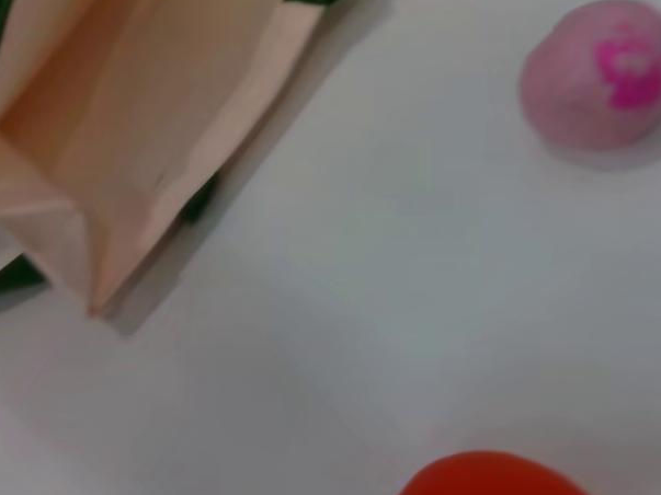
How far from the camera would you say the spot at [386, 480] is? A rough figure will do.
Approx. 27 cm

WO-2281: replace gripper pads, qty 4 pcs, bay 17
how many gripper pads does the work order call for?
It calls for 4 pcs.

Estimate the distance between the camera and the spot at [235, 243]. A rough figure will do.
Approx. 36 cm

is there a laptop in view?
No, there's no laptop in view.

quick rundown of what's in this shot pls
A blurry view of a pale surface with an open tan paper-like container with dark green bits around it at upper left, a round pink item with a brighter pink mark at upper right, and part of something red at the bottom edge.

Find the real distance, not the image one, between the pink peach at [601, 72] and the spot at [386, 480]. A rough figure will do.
Approx. 19 cm

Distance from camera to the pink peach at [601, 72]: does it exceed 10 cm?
Yes

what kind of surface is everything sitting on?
It's a plain white or light grey surface.

